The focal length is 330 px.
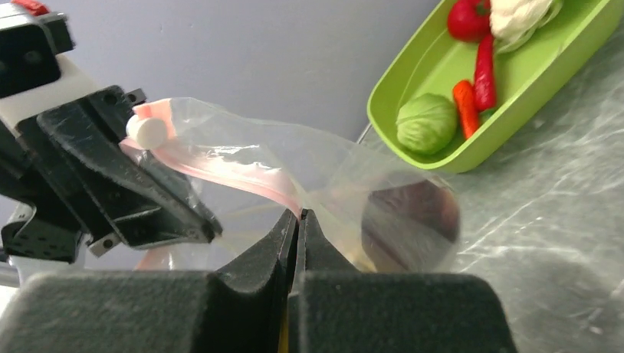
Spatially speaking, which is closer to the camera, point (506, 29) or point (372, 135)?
point (506, 29)

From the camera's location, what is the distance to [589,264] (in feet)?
1.152

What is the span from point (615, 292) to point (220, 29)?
68.1 cm

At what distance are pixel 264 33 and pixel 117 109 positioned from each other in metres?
0.501

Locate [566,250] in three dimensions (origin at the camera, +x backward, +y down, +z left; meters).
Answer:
(-0.372, 0.083, -0.288)

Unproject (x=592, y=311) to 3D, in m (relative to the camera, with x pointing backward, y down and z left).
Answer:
(-0.335, 0.137, -0.286)

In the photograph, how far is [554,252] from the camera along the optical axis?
380 mm

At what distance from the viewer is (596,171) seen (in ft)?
1.243

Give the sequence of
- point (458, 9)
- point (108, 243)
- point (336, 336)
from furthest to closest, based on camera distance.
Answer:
point (458, 9)
point (108, 243)
point (336, 336)

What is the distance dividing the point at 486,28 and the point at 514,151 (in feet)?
0.718

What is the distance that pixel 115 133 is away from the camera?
8.02 inches

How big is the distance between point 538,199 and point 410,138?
0.650 feet

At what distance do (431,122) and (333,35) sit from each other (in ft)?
1.026

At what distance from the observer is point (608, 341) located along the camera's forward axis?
31.9cm

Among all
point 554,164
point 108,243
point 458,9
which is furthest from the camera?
point 458,9

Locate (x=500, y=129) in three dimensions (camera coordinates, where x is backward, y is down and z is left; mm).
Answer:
(-439, -63, -252)

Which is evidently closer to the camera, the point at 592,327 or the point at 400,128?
the point at 592,327

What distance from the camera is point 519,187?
44.0cm

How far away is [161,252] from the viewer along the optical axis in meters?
0.219

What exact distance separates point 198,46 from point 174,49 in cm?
4.4

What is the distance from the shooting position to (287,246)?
99mm

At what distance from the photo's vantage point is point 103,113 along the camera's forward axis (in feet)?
0.671
